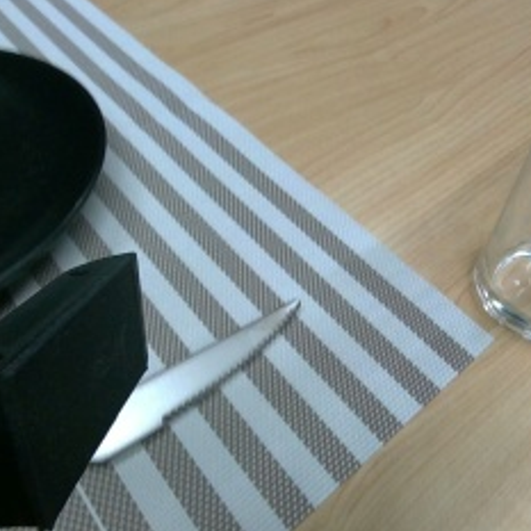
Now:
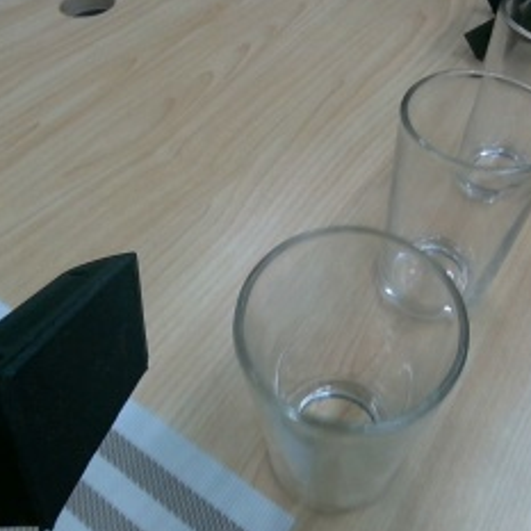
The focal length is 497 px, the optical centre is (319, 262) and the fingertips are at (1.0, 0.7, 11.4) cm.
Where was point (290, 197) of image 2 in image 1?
[494, 111]
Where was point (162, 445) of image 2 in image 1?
[376, 255]
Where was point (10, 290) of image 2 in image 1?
[248, 120]
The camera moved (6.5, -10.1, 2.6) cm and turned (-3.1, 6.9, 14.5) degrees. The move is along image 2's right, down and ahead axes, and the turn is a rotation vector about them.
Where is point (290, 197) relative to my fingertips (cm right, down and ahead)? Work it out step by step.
In image 1: (494, 111)
Lens distortion: small
Corrected for the turn = (494, 111) rotated by (3.1, -6.9, -14.5) degrees = (387, 55)
Disparity in y = 55 - 197 = -142 px
Pixels from centre = 55 - 262 = -207 px
Depth = (focal length × move down - pixels from centre × move ahead) / disparity = (497 × (-10.1) - (-207) × 2.6) / (-142) = (-5019.7 - (-538.2)) / (-142) = -4481.5 / (-142) = 31.6 cm
Right of the camera = (x - centre x) × depth / focal length = (290 - 319) × 31.6 / 497 = -1.8 cm
Down from the camera = (y - centre y) × depth / focal length = (197 - 262) × 31.6 / 497 = -4.1 cm
From the fingertips = (right, down, depth) - fingertips = (-1.8, -4.1, 31.6) - (1.0, 0.7, 11.4) = (-2.8, -4.8, 20.2) cm
Between the fingers? no
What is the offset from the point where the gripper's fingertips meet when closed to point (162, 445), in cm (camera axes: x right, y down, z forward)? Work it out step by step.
In image 1: (376, 255)
Lens distortion: small
Corrected for the turn = (376, 255) rotated by (3.1, -6.9, -14.5) degrees = (310, 222)
Disparity in y = 222 - 445 = -223 px
Pixels from centre = 222 - 262 = -40 px
Depth = (focal length × move down - pixels from centre × move ahead) / disparity = (497 × (-10.1) - (-40) × 2.6) / (-223) = (-5019.7 - (-104)) / (-223) = -4915.7 / (-223) = 22.0 cm
Right of the camera = (x - centre x) × depth / focal length = (162 - 319) × 22.0 / 497 = -6.9 cm
Down from the camera = (y - centre y) × depth / focal length = (445 - 262) × 22.0 / 497 = 8.1 cm
From the fingertips = (right, down, depth) - fingertips = (-6.9, 8.1, 22.0) - (1.0, 0.7, 11.4) = (-7.9, 7.4, 10.6) cm
Between the fingers? no
